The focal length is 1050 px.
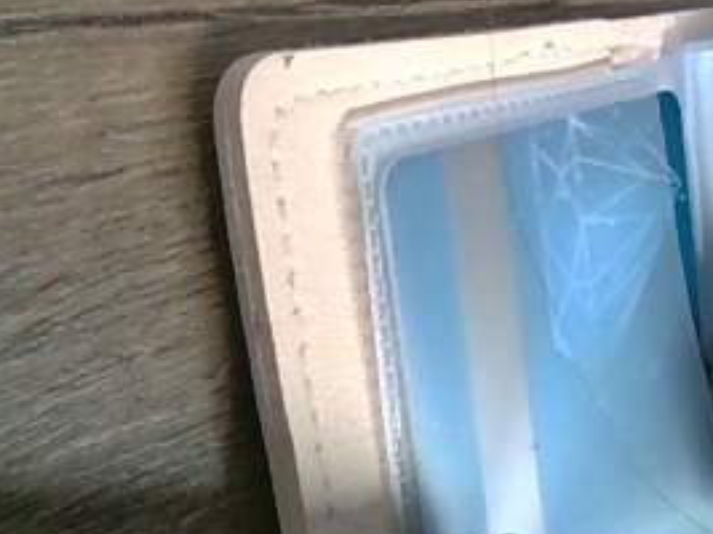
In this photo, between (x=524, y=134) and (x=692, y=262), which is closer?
(x=524, y=134)

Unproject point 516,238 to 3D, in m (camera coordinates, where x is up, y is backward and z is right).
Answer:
(0.003, -0.104, 0.016)

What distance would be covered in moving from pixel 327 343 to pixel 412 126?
0.070 ft

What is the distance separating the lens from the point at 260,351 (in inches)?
3.35

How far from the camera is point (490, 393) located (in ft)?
0.335

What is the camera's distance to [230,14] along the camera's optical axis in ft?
0.279

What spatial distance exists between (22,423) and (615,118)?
7.4cm

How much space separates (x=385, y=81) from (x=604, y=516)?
0.058 m

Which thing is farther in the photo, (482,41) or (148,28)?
(482,41)

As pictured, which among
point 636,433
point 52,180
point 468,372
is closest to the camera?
point 52,180

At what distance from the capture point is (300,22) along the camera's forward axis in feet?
0.297

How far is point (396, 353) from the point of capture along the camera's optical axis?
0.304ft

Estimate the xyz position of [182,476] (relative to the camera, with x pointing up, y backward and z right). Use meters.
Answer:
(-0.016, -0.083, -0.013)

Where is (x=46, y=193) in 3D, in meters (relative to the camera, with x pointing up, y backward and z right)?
(0.005, -0.074, -0.021)

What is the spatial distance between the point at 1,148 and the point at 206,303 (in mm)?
20

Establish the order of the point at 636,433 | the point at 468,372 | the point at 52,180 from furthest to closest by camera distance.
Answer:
1. the point at 636,433
2. the point at 468,372
3. the point at 52,180

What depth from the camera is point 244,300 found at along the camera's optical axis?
0.085 m

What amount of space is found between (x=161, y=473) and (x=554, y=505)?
0.153ft

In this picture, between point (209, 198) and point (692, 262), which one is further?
point (692, 262)

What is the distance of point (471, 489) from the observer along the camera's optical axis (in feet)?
0.330

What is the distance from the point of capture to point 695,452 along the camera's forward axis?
5.25 inches

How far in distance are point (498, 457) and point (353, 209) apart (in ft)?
0.102

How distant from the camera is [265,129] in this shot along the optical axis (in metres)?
0.083
